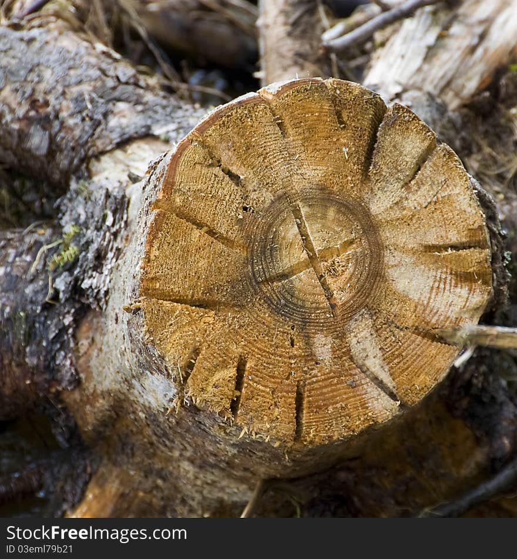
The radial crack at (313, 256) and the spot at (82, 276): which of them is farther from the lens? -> the spot at (82, 276)
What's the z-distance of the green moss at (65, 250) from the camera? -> about 61.0 cm
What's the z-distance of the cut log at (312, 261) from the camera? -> about 48.8 cm
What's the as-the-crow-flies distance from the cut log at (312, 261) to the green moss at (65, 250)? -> about 19.6 cm
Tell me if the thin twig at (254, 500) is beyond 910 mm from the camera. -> no
